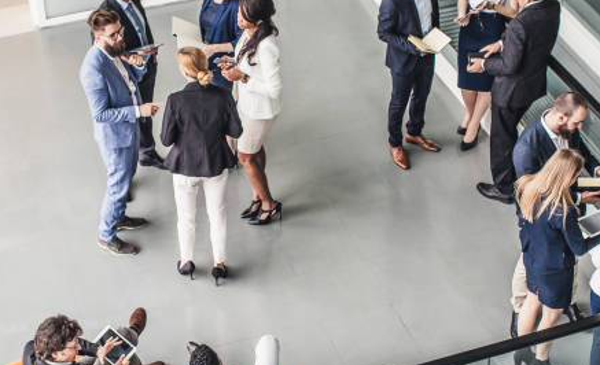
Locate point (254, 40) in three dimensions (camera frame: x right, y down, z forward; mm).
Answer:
(-298, -935, 7028)

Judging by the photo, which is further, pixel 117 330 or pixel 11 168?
pixel 11 168

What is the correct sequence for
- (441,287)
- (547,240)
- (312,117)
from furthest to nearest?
(312,117)
(441,287)
(547,240)

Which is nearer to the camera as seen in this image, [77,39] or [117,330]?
[117,330]

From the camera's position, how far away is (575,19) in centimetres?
927

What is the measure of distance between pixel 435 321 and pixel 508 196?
1.42 meters

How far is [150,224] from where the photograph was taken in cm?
787

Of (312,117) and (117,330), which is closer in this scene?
(117,330)

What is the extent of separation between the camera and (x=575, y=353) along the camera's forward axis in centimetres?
585

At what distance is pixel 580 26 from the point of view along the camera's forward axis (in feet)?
30.3

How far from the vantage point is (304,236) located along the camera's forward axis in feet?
25.4

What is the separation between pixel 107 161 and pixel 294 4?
3.86 m

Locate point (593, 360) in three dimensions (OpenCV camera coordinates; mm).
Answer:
(1606, 972, 5870)

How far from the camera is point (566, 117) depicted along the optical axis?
656cm

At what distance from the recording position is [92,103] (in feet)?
22.9

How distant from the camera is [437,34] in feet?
25.6

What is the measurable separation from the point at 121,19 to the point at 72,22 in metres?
2.98

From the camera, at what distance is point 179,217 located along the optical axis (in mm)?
7135

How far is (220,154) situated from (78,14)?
4.28m

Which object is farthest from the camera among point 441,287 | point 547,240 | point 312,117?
point 312,117

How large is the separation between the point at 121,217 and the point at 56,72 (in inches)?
102

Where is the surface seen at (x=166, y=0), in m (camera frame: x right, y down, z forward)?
(-1.33, -1.82, 10.67)

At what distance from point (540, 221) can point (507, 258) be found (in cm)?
156
